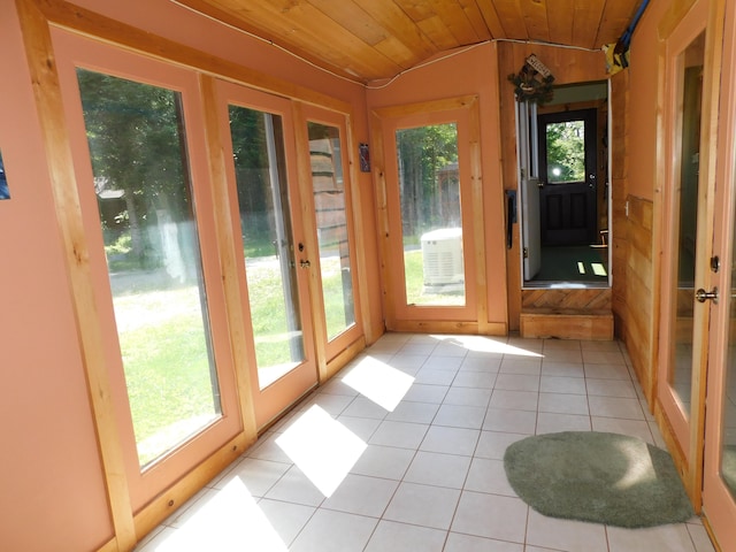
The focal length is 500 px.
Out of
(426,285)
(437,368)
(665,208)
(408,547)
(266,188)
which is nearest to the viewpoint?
(408,547)

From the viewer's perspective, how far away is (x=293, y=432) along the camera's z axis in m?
2.98

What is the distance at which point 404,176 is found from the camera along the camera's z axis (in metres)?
4.61

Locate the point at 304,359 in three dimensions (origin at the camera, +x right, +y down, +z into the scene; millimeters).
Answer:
(-449, 587, 3520)

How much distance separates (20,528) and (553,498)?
202 centimetres

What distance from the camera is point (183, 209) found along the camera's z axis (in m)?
2.48

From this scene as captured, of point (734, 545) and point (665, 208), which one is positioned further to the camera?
point (665, 208)

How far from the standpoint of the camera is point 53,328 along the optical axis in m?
1.78

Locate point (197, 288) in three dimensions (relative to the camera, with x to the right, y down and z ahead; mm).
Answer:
(-869, 61, 2547)

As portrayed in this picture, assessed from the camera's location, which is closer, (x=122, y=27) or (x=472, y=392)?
(x=122, y=27)

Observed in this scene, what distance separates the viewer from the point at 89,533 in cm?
188

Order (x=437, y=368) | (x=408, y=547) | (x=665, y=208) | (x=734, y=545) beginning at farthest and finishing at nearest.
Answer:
(x=437, y=368), (x=665, y=208), (x=408, y=547), (x=734, y=545)

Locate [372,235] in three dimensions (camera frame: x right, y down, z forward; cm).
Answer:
(4, -38, 465)

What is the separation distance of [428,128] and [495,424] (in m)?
2.69

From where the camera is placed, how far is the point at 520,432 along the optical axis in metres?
2.76

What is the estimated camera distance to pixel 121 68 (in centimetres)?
211

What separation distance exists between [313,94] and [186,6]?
1.22 m

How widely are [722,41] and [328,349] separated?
9.67 ft

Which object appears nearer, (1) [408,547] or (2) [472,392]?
(1) [408,547]

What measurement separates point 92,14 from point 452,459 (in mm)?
2545

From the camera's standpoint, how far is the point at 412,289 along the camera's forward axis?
4.80 meters

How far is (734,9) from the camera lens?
155 cm

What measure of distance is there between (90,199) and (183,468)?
131 centimetres
